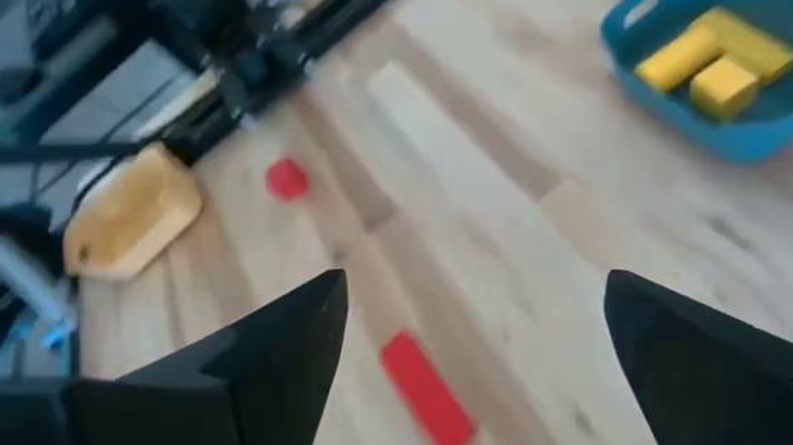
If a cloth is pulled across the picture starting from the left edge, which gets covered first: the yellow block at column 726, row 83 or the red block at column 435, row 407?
The red block.

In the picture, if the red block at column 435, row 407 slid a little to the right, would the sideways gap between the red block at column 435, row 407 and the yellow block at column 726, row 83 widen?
No.

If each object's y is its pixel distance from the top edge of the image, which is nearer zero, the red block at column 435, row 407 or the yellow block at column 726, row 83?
The yellow block.

